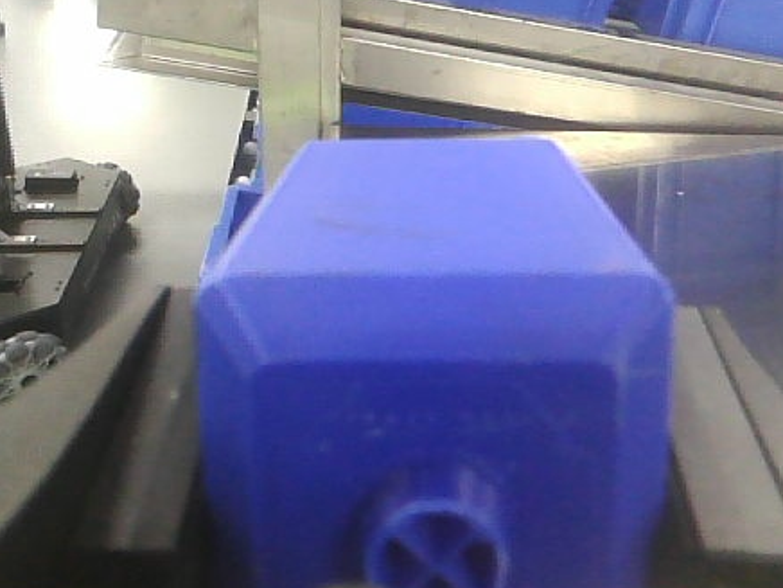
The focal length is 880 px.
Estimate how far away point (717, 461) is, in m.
0.082
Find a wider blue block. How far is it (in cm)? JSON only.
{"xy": [430, 315], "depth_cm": 7.5}
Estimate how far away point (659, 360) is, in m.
0.076
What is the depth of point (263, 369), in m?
0.073
